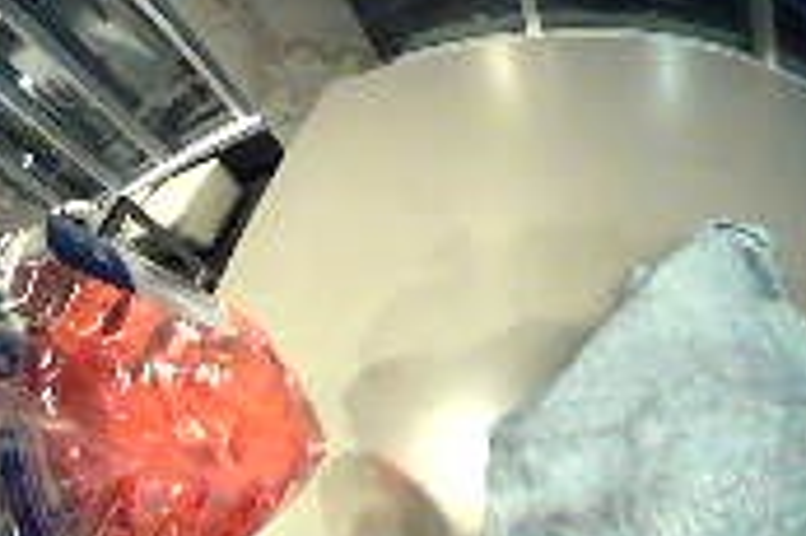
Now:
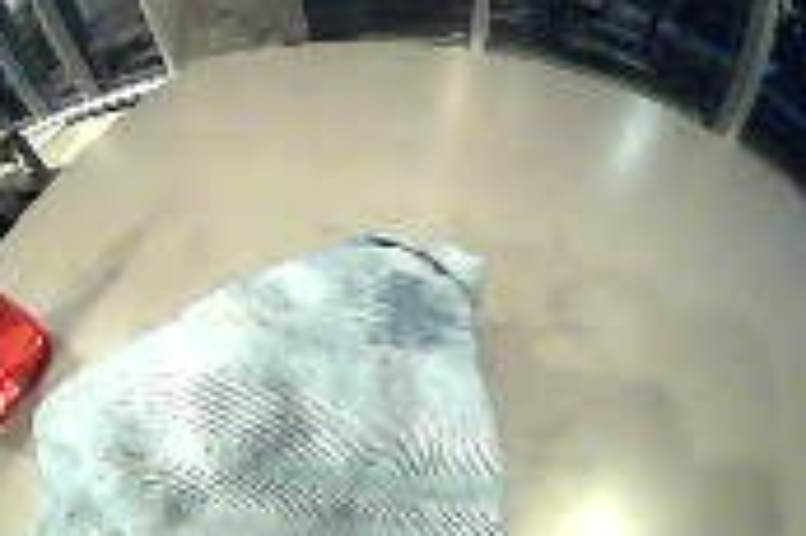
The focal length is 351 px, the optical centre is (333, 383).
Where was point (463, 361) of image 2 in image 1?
[791, 313]
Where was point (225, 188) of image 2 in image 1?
[517, 193]
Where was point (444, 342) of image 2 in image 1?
[779, 303]
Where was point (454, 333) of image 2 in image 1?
[778, 296]
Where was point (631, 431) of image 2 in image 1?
out of view
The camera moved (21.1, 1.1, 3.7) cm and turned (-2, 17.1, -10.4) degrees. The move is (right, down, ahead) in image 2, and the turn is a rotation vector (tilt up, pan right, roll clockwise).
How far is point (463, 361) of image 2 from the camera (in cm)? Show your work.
Match in image 1: (791, 313)
Lens distortion: too large to triangulate
Estimated depth ~ 15.5 cm
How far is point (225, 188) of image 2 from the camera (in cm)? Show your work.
Match in image 1: (517, 193)
Lens distortion: too large to triangulate
Estimated depth ~ 28.3 cm
